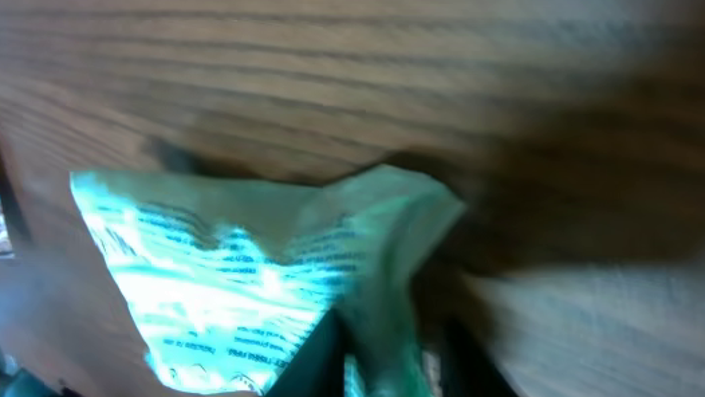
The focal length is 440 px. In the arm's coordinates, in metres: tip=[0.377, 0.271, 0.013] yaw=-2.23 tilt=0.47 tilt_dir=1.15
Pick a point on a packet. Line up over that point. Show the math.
Packet: at (237, 255)
Spot straight below the gripper: (406, 328)
Gap right in the image ~ -0.043 m
Gap up in the image ~ 0.008 m
Image right, in the arm's axes = (cos(yaw), sin(yaw)) = (cos(-2.23), sin(-2.23)) = (-0.612, -0.790)
Image up, in the arm's axes = (-sin(yaw), cos(yaw)) = (0.790, -0.612)
Move = gap right * image right + gap up * image up = -0.043 * (-0.612, -0.790) + 0.008 * (0.790, -0.612) = (0.033, 0.029) m
Target = tip + move = (0.377, 0.271) + (0.033, 0.029) = (0.410, 0.300) m
Distance to move = sqrt(0.033**2 + 0.029**2) = 0.044 m
Already lined up (within 0.02 m)? 0.044 >= 0.02, so no
